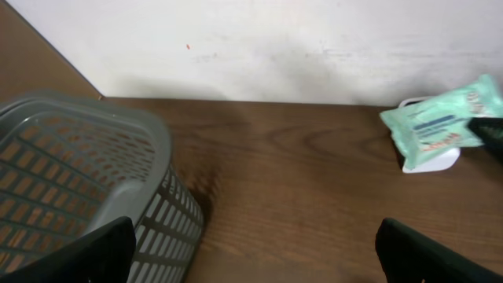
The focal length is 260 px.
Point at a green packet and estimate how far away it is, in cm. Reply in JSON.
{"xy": [427, 124], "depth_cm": 32.3}
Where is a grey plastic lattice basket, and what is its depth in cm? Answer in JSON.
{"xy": [88, 174], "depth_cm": 47.9}
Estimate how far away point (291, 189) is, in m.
0.51
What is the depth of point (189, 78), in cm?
61.8
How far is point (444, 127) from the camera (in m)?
0.32
